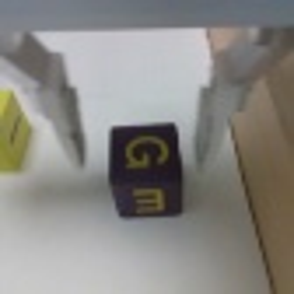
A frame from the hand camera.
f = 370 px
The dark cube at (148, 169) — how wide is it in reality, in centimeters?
Looks like 3.4 centimeters.
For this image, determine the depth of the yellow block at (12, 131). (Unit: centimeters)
The depth is 21.6 centimeters.
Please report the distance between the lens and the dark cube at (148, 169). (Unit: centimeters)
Around 17.8 centimeters.
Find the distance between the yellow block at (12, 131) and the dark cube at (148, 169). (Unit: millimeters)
About 90 millimeters apart.
